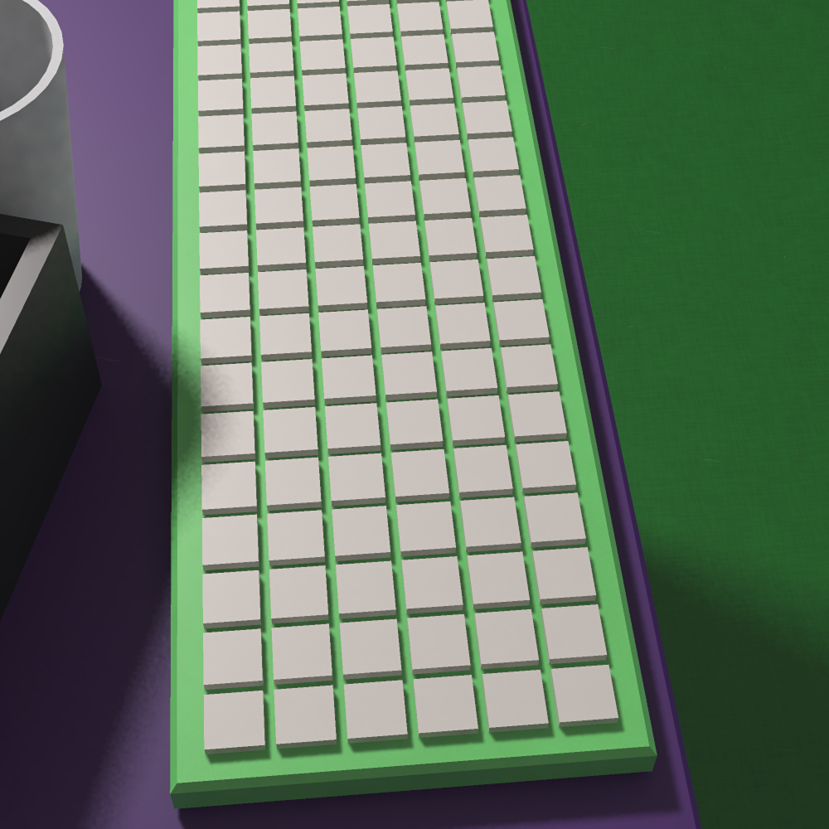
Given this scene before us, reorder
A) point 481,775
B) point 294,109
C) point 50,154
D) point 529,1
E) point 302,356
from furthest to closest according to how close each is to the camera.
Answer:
point 529,1
point 294,109
point 302,356
point 50,154
point 481,775

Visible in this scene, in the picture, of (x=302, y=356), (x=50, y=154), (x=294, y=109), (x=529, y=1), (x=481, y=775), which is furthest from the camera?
(x=529, y=1)

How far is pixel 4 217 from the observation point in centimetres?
44.9

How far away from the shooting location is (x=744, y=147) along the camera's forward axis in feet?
5.761

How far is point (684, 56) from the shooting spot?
1847mm

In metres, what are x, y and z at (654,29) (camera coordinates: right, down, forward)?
(0.288, -0.462, 1.876)

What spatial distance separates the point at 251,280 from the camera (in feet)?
1.694

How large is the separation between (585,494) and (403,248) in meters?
0.111

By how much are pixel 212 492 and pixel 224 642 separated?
0.164 feet

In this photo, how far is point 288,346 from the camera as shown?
1.627 feet

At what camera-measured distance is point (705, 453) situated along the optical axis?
4.935 feet

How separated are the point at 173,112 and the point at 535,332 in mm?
165

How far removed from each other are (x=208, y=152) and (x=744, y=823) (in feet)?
3.000

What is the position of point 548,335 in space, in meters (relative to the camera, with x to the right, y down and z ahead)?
(0.043, -0.025, 0.500)

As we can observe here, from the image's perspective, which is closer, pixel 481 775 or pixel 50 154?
pixel 481 775

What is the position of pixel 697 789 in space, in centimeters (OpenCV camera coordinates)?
(23.5, 31.2, 129.9)

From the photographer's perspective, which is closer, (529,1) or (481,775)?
(481,775)

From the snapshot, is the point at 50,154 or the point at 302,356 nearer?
the point at 50,154

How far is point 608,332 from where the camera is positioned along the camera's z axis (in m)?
1.593

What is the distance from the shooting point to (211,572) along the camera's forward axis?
0.450 meters

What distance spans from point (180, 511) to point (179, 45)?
0.685 feet

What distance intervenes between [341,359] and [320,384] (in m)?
0.011

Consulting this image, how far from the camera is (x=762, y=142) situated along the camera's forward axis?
1762 mm
